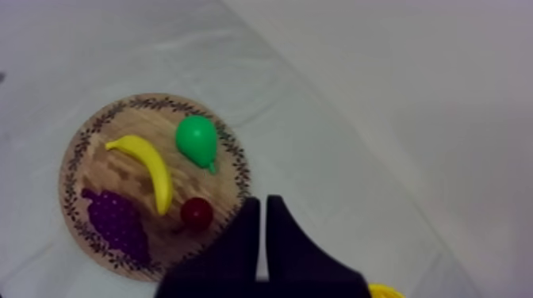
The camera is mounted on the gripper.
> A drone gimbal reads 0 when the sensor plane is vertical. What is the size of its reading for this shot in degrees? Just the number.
61
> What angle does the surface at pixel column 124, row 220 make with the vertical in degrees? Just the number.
85
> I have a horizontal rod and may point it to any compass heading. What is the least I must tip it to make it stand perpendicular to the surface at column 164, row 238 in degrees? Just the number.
82
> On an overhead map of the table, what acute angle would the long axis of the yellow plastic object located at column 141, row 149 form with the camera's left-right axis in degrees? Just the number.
44
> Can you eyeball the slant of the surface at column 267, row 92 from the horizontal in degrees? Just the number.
0
